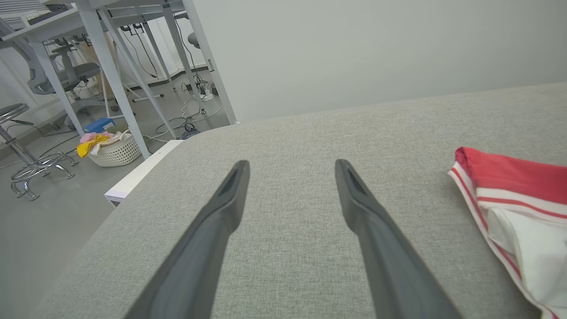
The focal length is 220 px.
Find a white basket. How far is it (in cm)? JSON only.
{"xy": [118, 154], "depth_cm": 116.1}
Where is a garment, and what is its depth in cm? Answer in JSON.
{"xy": [512, 188], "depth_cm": 16.8}
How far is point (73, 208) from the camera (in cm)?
102.9
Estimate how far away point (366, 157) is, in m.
0.272
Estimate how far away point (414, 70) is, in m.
0.573
